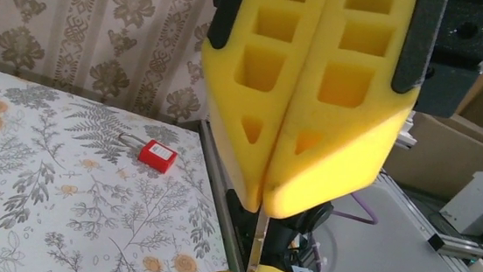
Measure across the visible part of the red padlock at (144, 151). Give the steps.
Actual size ≈ 3.6 cm
Edge pixels: (140, 161), (151, 140)
Size in the image = √((151 − 140)² + (161 − 140)²) = 24 px
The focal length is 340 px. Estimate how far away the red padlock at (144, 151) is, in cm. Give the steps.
Depth = focal length × actual size ÷ size in the image = 340 × 3.6 ÷ 24 = 51.0 cm
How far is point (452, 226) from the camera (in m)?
3.162
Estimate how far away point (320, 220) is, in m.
0.393
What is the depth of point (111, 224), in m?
0.383
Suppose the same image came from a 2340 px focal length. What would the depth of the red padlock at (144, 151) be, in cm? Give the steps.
Depth = focal length × actual size ÷ size in the image = 2340 × 3.6 ÷ 24 = 351.0 cm
